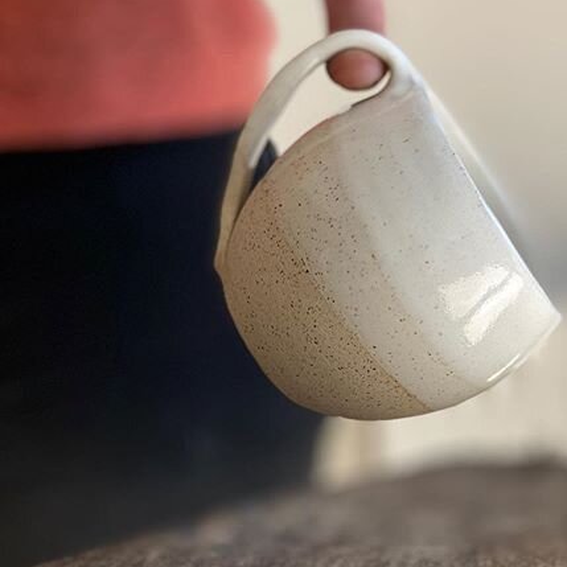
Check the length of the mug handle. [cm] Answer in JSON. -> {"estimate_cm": 8.5}
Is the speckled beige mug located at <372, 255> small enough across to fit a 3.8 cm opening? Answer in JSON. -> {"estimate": false}
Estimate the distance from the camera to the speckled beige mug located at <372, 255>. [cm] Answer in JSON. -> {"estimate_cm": 57.4}
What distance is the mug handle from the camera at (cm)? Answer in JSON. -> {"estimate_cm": 59.3}
